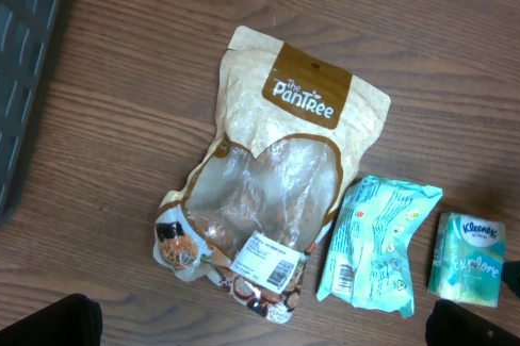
Gripper stays still; the teal packet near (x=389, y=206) moves. Left or right in the image to align?
left

Which horizontal direction does the beige Pantree snack bag near (x=242, y=224) take toward the teal packet in this image, right or left?
right

